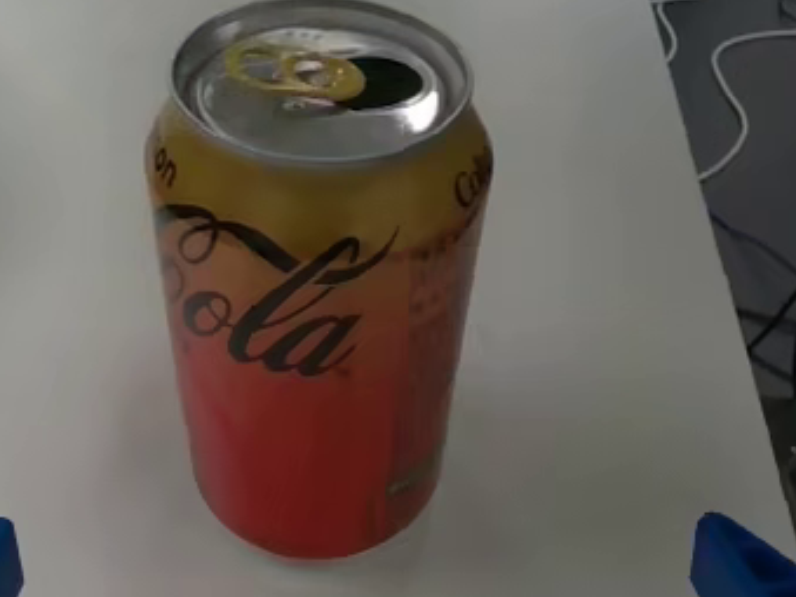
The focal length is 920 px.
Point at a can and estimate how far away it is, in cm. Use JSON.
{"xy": [318, 215], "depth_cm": 15.4}
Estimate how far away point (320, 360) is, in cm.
17.7
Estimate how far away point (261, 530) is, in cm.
22.6
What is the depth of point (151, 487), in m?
0.250
